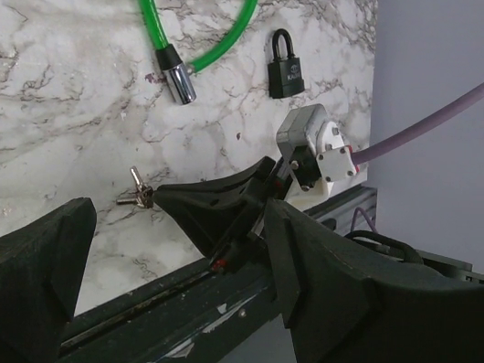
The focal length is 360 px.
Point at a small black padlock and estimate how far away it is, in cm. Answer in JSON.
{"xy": [286, 81], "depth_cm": 47.0}
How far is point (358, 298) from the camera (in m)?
0.067
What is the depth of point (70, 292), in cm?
12.3
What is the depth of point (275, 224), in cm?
13.4
